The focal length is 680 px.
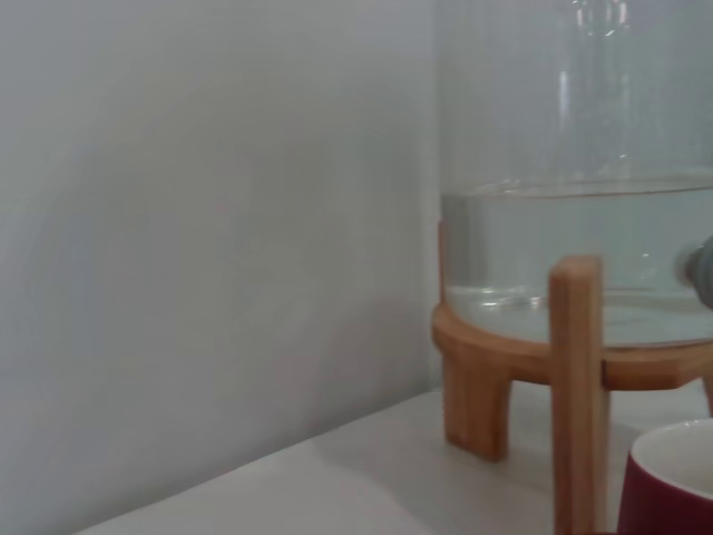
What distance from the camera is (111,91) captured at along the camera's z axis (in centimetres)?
34.4

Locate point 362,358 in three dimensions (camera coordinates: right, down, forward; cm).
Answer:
(1.0, 6.3, 48.5)

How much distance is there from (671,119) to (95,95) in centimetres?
26.3

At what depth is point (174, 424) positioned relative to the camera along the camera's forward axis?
398 mm

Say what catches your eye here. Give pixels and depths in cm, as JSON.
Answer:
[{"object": "wooden leg", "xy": [579, 390], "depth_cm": 25.2}]

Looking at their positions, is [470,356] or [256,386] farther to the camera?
[256,386]

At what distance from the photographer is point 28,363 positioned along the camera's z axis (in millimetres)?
341

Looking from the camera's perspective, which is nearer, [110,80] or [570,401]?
[570,401]

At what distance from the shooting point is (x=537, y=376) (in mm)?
276

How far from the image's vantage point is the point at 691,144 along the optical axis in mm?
268

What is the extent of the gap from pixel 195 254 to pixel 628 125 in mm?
235

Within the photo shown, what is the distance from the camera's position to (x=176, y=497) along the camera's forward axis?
0.394 metres

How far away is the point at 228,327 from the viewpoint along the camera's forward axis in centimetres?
41.1

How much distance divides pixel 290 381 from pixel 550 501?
17.6cm

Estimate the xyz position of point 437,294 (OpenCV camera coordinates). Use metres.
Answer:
(0.068, 0.019, 0.523)

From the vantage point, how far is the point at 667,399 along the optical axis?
476 mm

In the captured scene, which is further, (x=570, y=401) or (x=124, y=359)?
(x=124, y=359)

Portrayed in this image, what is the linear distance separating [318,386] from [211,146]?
17.8cm
